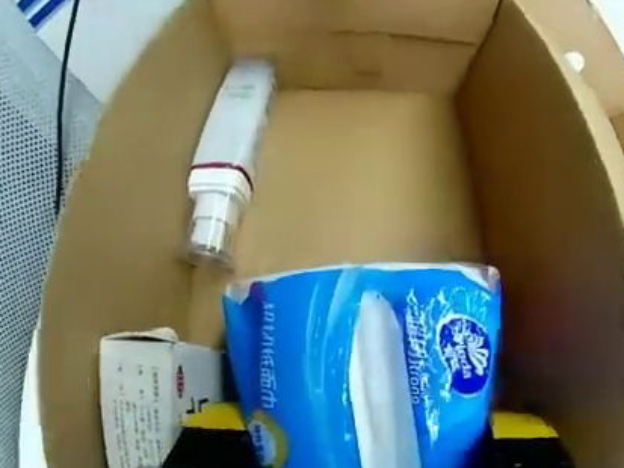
(1) How much farther away does pixel [531, 50] sit than pixel [608, 456] in cm?
Solution: approx. 5.2 cm
(2) How much farther away does pixel [455, 237] sit than pixel [543, 249] in cm?
Solution: approx. 5.4 cm
(3) Camera distance of pixel [180, 281] in cm?
Solution: approx. 14.0 cm
